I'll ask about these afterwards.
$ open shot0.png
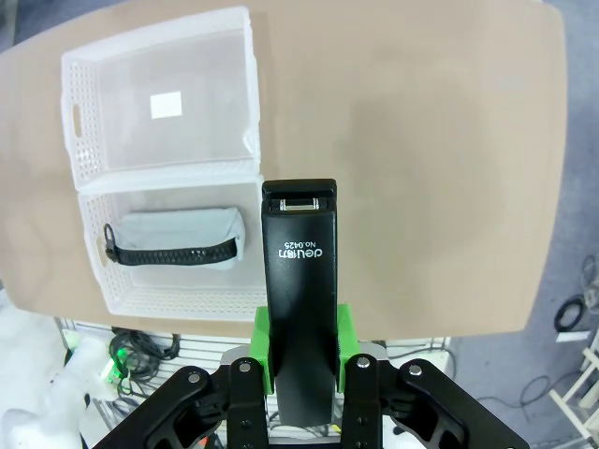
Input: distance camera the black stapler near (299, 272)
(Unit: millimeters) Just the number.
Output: 120
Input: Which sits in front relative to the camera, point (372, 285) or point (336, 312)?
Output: point (336, 312)
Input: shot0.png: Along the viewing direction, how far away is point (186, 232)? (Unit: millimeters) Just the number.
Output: 492
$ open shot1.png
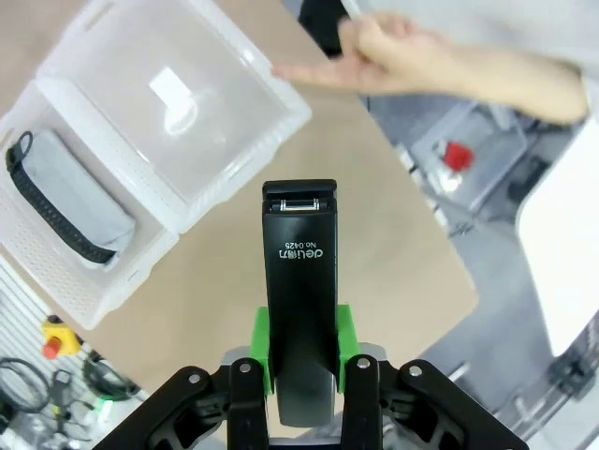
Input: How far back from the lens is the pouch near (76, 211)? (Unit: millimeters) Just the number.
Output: 393
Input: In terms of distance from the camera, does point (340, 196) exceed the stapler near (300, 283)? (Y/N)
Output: Y
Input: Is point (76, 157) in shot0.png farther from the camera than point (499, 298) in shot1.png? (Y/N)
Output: N
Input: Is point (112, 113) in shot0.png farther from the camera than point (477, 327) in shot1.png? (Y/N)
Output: N
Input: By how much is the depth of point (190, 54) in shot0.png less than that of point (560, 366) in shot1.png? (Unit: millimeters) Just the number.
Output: 1769
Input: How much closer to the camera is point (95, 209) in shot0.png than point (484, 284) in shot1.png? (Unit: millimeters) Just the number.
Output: 1258
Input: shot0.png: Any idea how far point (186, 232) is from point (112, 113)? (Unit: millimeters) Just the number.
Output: 227
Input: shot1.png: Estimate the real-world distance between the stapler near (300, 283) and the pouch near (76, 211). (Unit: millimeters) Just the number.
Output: 412
